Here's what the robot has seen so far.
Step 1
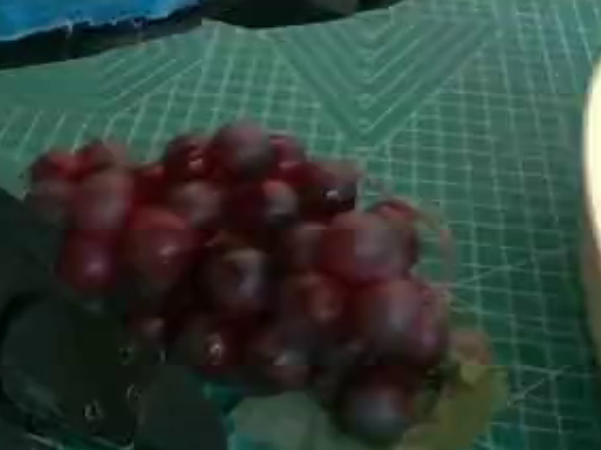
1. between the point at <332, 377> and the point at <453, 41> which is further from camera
The point at <453, 41>
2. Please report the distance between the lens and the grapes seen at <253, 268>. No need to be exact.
Around 0.20 m
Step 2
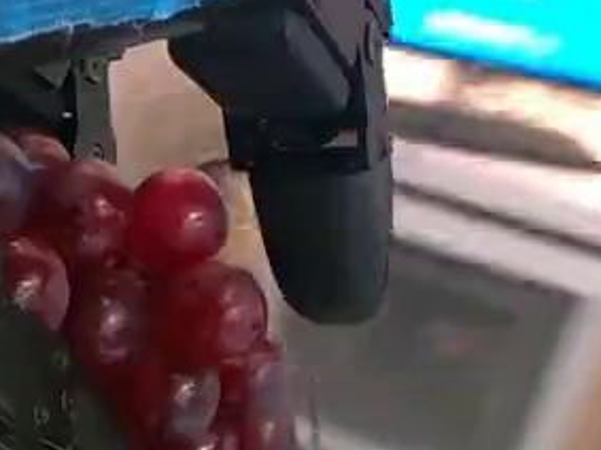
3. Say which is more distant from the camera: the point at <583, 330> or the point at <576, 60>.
The point at <583, 330>
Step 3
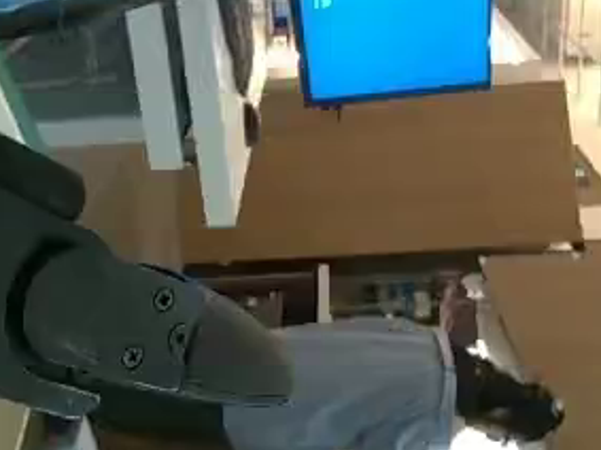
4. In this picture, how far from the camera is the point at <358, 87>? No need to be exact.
Around 1.51 m
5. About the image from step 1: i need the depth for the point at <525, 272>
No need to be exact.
Around 0.27 m
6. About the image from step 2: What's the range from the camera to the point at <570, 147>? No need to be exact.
Around 1.35 m
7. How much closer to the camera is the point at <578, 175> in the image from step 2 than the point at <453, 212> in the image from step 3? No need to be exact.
2.59 m
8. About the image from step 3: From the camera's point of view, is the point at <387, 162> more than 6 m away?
No
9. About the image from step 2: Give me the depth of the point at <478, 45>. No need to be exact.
Around 1.28 m
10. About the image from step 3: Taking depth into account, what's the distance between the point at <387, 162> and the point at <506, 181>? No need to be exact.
Around 0.56 m
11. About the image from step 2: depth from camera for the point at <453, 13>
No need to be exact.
Around 1.26 m
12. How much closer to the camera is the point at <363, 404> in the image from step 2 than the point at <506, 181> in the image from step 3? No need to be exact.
2.35 m
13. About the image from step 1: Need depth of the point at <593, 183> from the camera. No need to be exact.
Around 0.21 m
